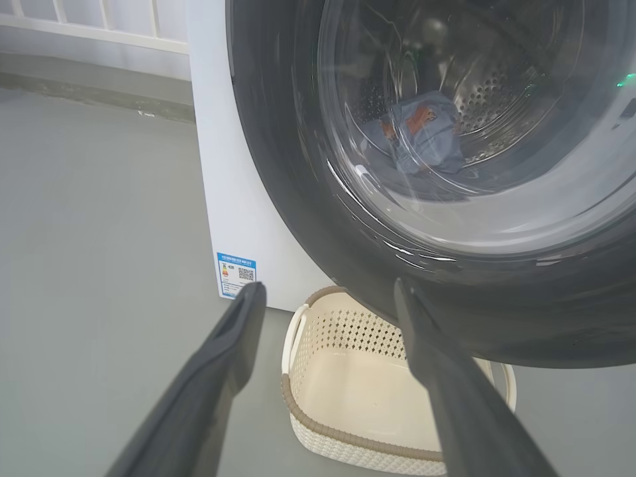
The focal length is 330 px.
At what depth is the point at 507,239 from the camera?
0.398 metres

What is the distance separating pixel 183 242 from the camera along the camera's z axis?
2.207ft

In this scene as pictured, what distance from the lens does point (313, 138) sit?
0.355 m

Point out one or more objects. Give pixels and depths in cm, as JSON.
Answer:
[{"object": "clothes", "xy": [426, 133], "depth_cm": 41.8}]

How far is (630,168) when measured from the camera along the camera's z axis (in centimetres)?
32.6

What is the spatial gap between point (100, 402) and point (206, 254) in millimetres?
288

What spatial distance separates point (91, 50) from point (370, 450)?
4.432 ft

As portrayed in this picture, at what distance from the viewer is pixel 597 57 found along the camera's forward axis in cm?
28.4

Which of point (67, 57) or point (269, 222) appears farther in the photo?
point (67, 57)

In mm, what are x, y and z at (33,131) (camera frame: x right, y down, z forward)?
(-757, -285, 871)

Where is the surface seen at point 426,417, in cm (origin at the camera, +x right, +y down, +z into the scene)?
(16.0, 26.6, 47.1)

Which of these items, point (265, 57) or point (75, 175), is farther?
point (75, 175)

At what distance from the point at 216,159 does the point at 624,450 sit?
0.723 meters

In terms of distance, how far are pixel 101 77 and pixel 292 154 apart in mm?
1023

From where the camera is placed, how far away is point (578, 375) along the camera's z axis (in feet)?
1.765

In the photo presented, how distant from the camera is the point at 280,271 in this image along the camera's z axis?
50.9 cm

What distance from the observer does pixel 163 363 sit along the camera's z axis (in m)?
0.499

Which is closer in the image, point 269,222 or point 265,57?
point 265,57
